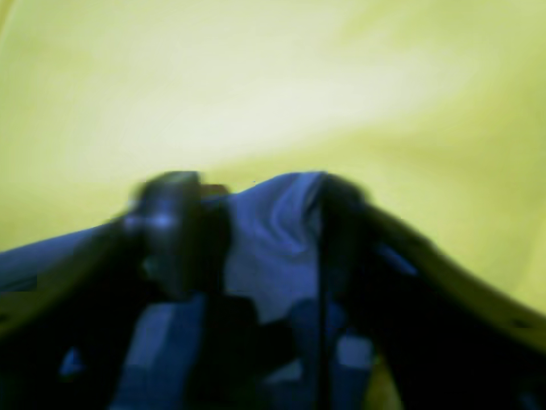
Prompt: From this vantage point, how far off is pixel <415, 215>? (in inches)
Response: From the viewpoint of this photo, pixel <415, 215> is 5.2in away.

Prompt: What distance separates pixel <197, 41> from the camera? (in inches)
Response: The range from the camera to pixel <197, 41> is 5.4in.

Prompt: Camera-to-pixel <542, 124> range? (in inches)
Response: The z-distance from the camera to pixel <542, 124> is 5.2in.

Prompt: what depth is pixel <198, 66> at
(in inches)
Response: From where the picture was taken, pixel <198, 66> is about 5.4in away.

Prompt: What distance separates pixel <14, 63> from the camera? (in inches)
Response: From the lens, pixel <14, 63> is about 5.6in away.

Prompt: Tell me the distance from the viewpoint to pixel <489, 58>. (in inches)
Response: Pixel <489, 58> appears at a camera distance of 5.2in.

Prompt: Compute the depth of pixel <227, 23> in camera coordinates. (in inches)
Response: The depth of pixel <227, 23> is 5.4in.

